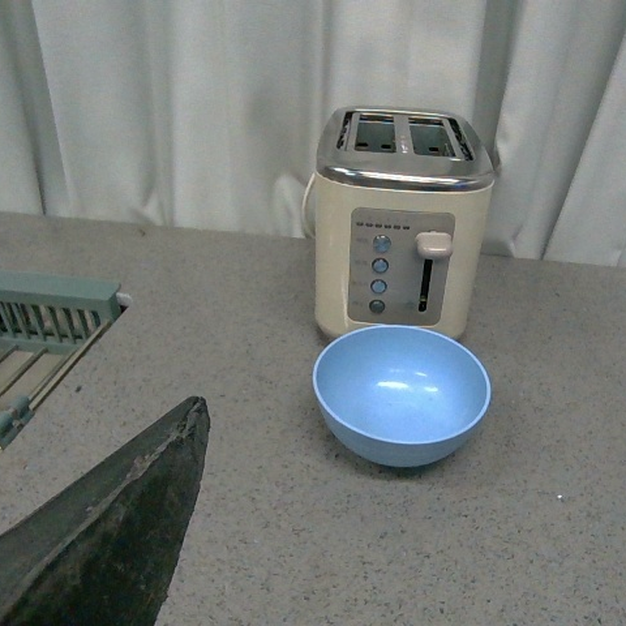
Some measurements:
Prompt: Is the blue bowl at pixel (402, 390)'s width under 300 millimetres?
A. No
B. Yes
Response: B.

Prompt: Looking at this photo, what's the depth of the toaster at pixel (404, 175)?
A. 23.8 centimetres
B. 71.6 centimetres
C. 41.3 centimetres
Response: C.

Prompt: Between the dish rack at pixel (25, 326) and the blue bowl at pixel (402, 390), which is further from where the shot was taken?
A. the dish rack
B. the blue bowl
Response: A.

